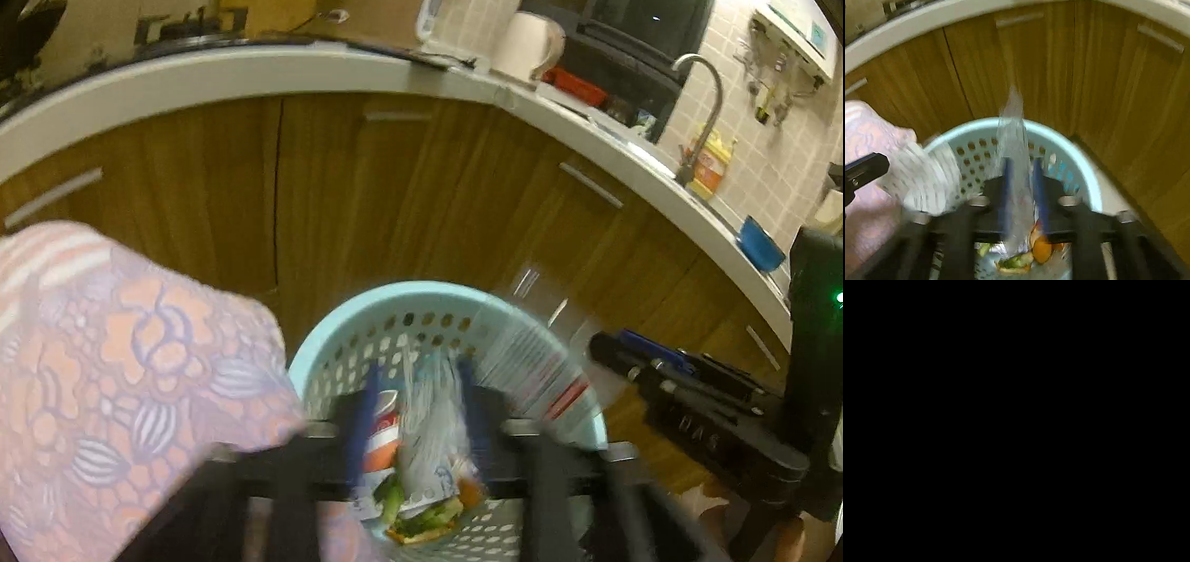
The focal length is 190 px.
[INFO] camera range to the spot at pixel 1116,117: 63.5 cm
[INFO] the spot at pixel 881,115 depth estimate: 44.0 cm
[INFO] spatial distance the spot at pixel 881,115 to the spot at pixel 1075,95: 72.7 cm
